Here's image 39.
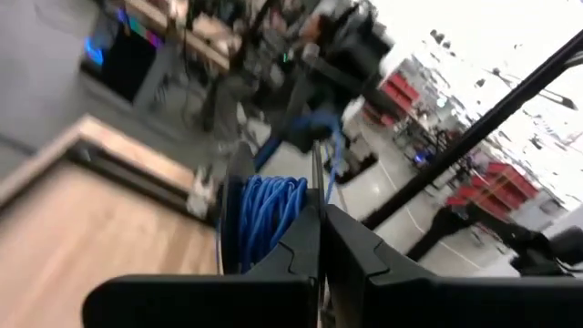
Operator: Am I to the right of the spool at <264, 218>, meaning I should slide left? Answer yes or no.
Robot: yes
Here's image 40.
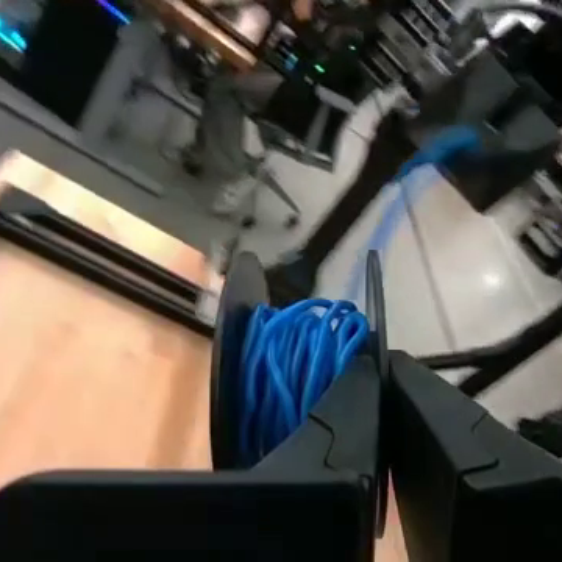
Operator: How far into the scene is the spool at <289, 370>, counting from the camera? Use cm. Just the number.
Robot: 11.8
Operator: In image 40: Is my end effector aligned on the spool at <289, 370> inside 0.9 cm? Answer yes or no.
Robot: no
